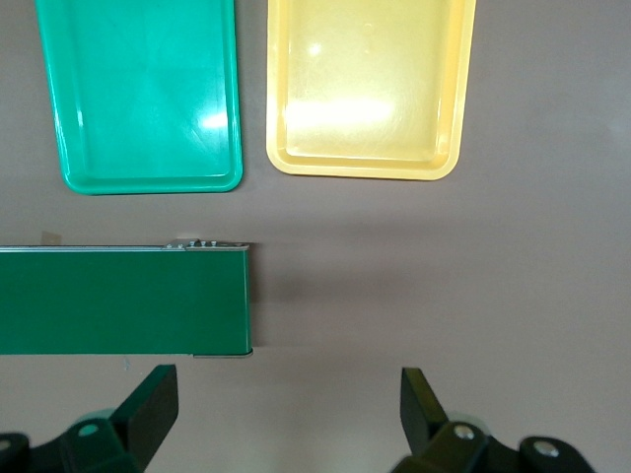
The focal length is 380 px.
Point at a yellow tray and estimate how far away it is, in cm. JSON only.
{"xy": [367, 74], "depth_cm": 52.5}
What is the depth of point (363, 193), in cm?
55.8
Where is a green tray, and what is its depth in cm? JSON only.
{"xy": [141, 71], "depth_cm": 52.4}
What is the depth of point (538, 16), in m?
0.512
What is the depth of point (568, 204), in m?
0.563
